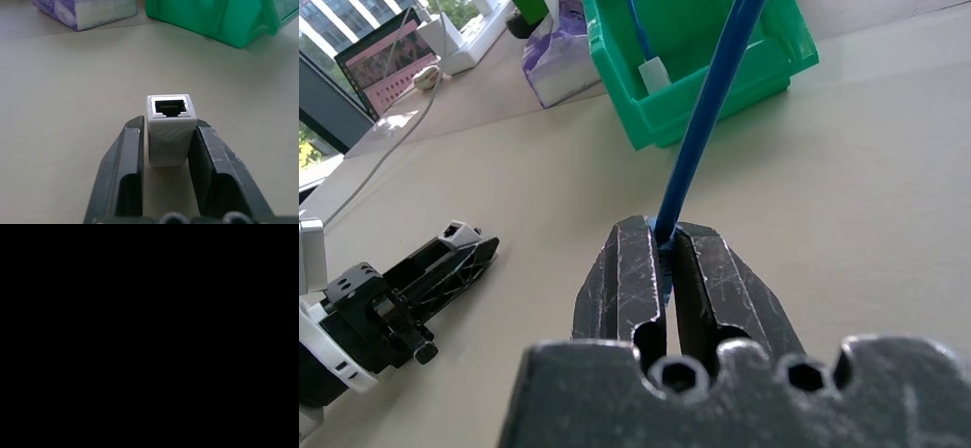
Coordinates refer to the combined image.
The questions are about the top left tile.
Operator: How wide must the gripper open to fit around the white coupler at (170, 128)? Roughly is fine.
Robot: Around 2 cm across.
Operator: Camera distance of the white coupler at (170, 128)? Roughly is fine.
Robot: Maybe 8 cm.
